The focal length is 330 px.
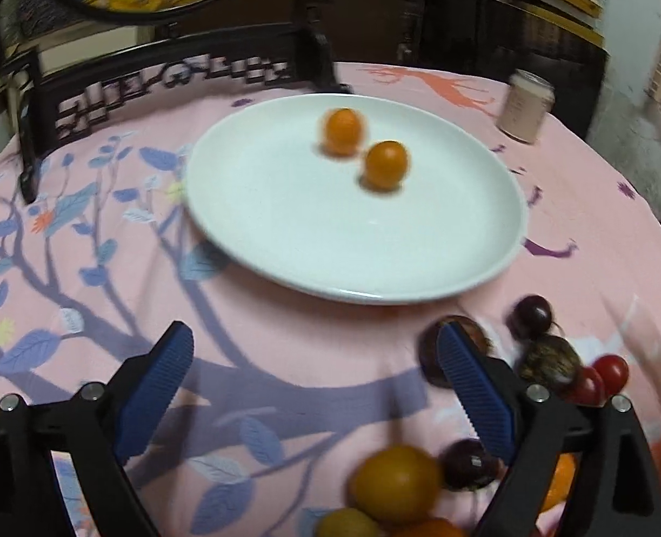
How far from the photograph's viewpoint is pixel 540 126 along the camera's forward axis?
1.166 ft

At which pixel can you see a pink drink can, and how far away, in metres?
(526,114), 0.345 metres

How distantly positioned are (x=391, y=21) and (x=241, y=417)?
116.2 cm

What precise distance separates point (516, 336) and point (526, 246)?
9.3 cm

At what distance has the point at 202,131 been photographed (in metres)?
0.301

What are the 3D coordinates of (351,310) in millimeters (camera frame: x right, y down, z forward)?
(12, 24, 189)

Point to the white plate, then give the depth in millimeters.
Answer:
[293,235], 215 millimeters

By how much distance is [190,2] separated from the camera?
24.0 cm

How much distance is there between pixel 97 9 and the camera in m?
0.182

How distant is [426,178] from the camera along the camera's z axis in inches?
10.79

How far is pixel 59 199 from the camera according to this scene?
0.719ft

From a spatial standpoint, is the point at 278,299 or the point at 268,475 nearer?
the point at 268,475

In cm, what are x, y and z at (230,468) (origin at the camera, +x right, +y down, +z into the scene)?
(-4.3, 9.2, 12.6)

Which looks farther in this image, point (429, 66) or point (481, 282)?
point (429, 66)

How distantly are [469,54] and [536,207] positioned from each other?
94.9 cm

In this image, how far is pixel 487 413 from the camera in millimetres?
80

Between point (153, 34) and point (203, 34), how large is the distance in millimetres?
771

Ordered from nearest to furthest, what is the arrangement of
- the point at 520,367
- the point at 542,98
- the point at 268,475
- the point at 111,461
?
the point at 111,461, the point at 268,475, the point at 520,367, the point at 542,98

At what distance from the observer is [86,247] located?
0.630ft
